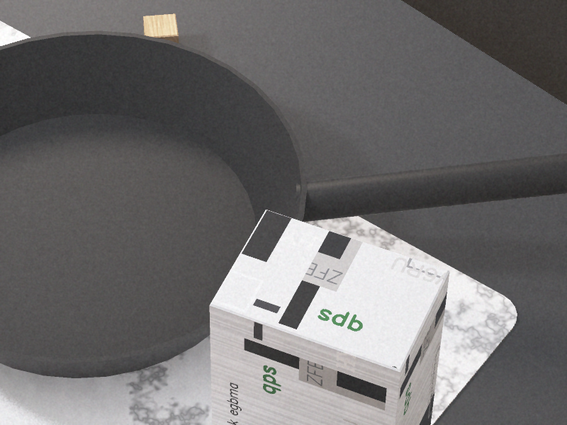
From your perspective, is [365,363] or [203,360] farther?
[203,360]

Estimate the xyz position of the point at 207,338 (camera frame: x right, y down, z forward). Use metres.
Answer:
(-0.040, 0.067, 1.016)

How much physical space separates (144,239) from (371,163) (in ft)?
0.47

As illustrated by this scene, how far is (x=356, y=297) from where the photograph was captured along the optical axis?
0.83 m

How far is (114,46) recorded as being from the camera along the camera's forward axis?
3.632ft

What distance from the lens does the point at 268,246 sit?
852mm

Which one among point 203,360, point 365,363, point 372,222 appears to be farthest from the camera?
point 372,222

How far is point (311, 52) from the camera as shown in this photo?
3.820 feet

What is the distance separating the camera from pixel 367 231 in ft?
3.50

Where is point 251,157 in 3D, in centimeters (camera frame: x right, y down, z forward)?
(-1.8, -3.1, 108.0)

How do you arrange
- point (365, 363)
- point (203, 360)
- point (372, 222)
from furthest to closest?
1. point (372, 222)
2. point (203, 360)
3. point (365, 363)

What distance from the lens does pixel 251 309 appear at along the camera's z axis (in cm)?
82.8

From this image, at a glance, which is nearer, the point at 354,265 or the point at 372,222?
the point at 354,265

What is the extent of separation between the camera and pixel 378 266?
2.772 ft

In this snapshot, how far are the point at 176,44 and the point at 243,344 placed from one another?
306mm

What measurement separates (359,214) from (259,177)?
73 mm

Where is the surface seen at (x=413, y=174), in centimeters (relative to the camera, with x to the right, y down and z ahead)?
(6.9, -2.0, 102.2)

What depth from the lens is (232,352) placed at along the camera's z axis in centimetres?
84.8

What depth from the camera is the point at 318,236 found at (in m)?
0.86

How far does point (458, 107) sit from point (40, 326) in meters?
0.29

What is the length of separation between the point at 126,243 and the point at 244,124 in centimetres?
9.7

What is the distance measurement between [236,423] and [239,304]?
0.08m
